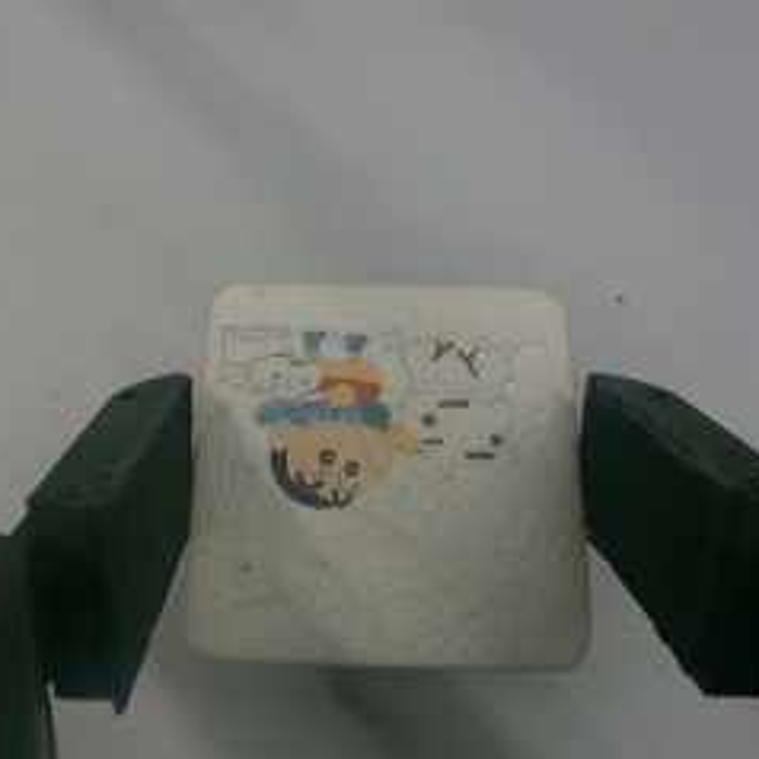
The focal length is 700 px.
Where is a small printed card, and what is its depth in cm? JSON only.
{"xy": [387, 550], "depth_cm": 8.5}
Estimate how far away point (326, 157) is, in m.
0.167
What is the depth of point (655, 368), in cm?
14.9
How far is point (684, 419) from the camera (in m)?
0.080
